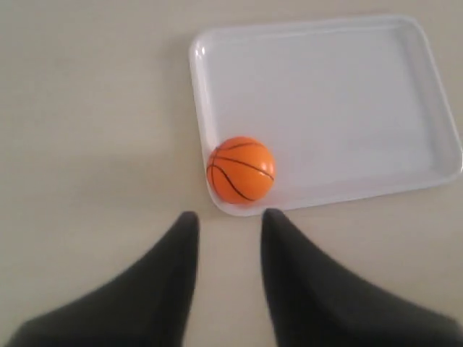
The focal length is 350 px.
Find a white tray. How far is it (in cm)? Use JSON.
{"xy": [347, 94], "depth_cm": 37.0}
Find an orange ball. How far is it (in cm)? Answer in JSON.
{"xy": [241, 170], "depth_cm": 28.1}
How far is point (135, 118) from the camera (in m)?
0.342
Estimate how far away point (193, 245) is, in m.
0.103
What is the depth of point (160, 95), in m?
0.350
